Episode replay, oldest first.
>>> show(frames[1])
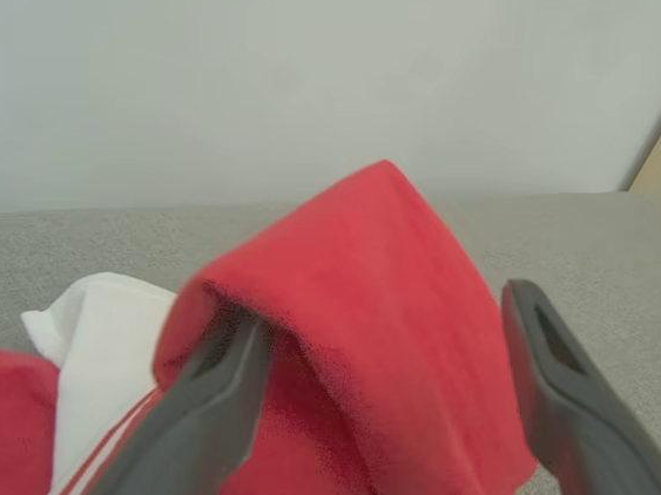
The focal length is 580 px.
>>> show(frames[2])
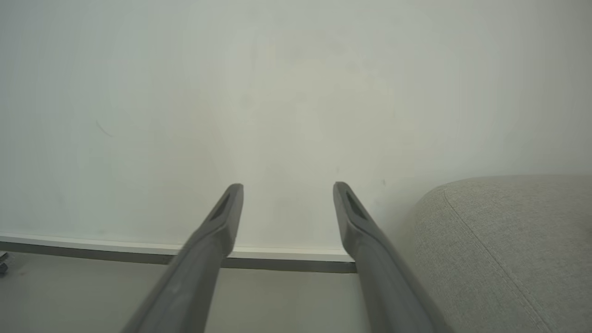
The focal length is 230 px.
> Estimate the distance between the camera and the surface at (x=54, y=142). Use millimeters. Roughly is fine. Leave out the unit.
447
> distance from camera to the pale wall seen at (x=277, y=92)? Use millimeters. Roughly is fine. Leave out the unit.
365
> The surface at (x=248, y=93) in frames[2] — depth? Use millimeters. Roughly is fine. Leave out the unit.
370
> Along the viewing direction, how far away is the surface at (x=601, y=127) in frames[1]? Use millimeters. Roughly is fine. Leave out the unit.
744
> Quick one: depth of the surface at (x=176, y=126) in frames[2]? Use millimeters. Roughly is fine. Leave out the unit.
408
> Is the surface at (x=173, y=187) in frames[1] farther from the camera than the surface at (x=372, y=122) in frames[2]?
yes
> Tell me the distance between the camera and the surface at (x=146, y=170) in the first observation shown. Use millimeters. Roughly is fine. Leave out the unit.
476
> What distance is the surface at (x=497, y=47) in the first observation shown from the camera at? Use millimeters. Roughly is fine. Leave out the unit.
570
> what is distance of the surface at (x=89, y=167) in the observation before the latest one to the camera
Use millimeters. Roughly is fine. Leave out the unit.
453
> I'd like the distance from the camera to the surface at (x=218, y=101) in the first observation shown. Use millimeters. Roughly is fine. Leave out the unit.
472
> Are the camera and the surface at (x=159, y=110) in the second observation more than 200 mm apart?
yes
